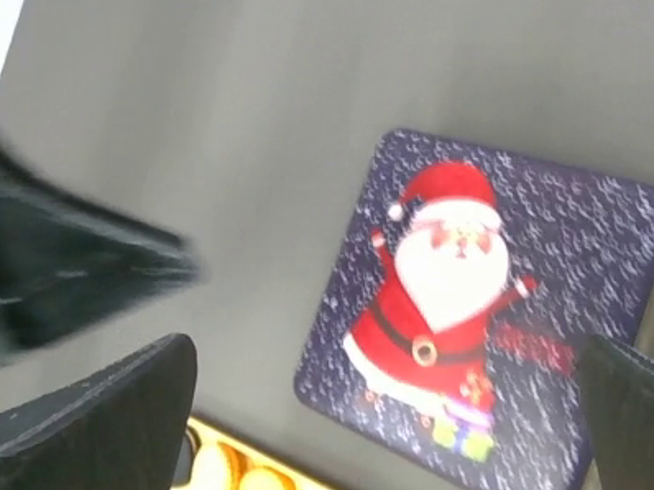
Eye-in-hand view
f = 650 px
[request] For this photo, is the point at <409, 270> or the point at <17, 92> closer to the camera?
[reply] point at <409, 270>
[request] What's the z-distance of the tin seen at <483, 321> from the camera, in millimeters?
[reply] 316
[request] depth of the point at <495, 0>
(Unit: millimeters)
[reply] 422
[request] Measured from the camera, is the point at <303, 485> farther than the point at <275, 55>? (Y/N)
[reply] N
